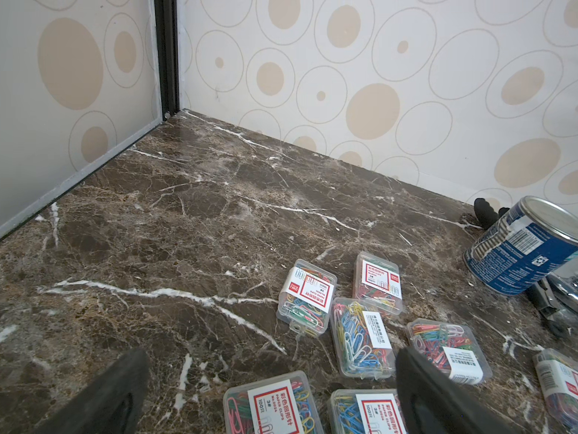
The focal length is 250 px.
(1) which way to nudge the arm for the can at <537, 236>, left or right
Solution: From what I can see, right.
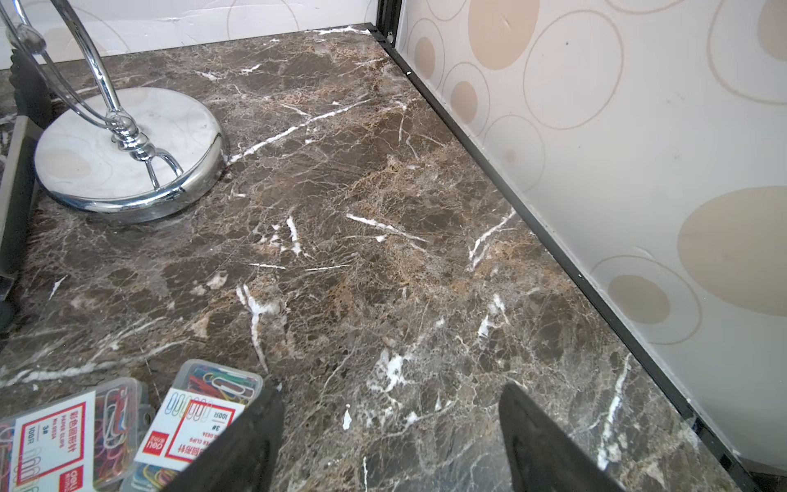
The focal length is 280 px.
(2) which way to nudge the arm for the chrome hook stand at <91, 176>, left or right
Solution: From what I can see, left.
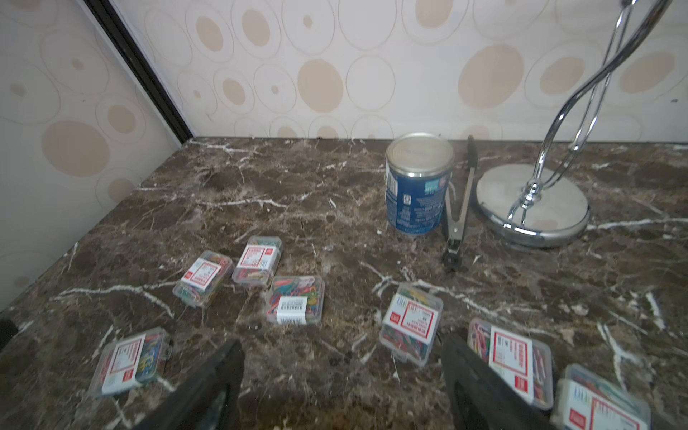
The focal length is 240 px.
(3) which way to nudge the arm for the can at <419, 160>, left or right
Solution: From what I can see, right.
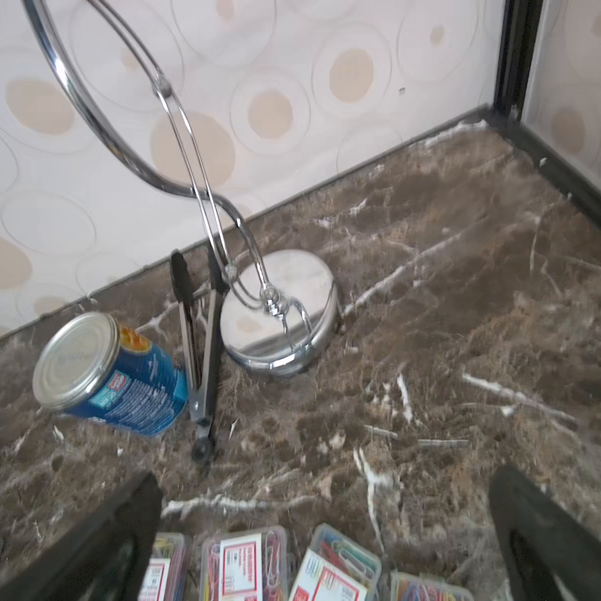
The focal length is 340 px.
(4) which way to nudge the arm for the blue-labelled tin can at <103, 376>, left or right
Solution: From what I can see, left.
